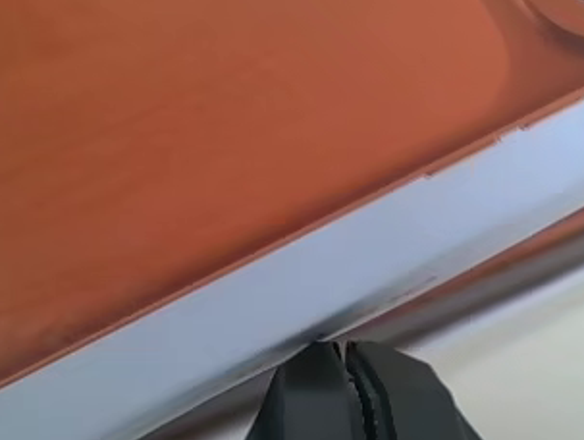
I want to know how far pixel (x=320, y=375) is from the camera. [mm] The camera is 80 millimetres from pixel (x=320, y=375).
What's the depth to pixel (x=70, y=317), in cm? Its depth is about 9.0 centimetres.
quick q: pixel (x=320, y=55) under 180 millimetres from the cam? yes
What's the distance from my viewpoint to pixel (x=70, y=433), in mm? I'd estimate 80 millimetres.
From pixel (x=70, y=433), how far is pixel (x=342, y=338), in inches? Just about 1.4 inches.
